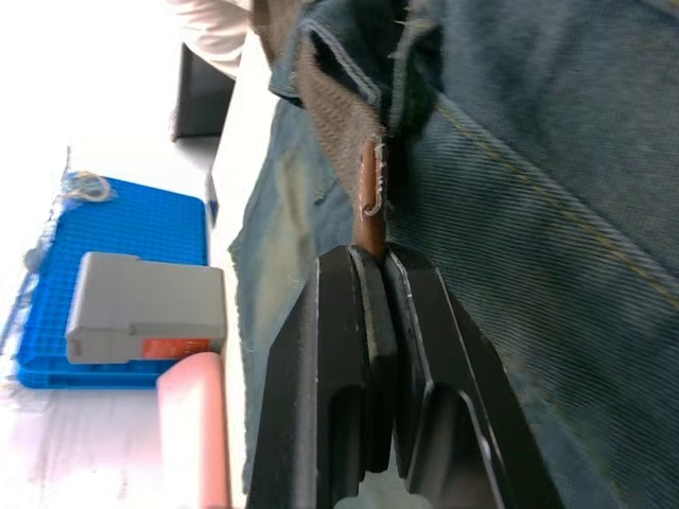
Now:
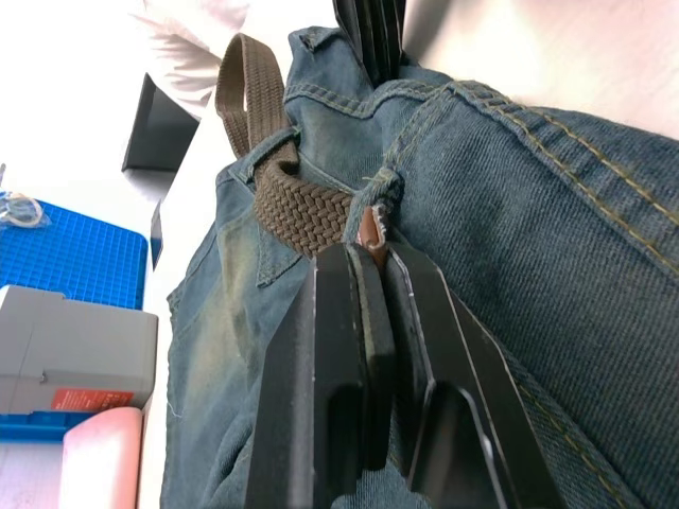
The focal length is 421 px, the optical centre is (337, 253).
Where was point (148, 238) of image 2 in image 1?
[204, 201]
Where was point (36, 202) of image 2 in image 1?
[102, 178]
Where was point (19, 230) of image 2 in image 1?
[92, 205]
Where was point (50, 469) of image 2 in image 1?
[150, 410]
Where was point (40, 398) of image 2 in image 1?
[132, 348]
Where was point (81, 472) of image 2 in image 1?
[175, 409]
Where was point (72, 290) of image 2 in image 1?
[145, 253]
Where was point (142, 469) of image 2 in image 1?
[227, 404]
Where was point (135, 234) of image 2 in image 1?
[193, 199]
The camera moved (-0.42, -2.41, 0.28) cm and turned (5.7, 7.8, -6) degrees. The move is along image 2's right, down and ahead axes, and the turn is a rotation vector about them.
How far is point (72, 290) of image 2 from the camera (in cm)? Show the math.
Match in image 1: (145, 253)
Lens distortion: small
Corrected for the turn = (145, 253) rotated by (-5.7, -7.8, 6) degrees = (69, 272)
Disparity in y = 272 − 290 = -18 px
Pixels from centre = 272 − 253 = 19 px
Depth = (focal length × move down − pixels from centre × move ahead) / disparity = (421 × (-2.41) − 19 × 0.28) / (-18) = (-1014.61 − 5.32) / (-18) = -1019.93 / (-18) = 56.7 cm
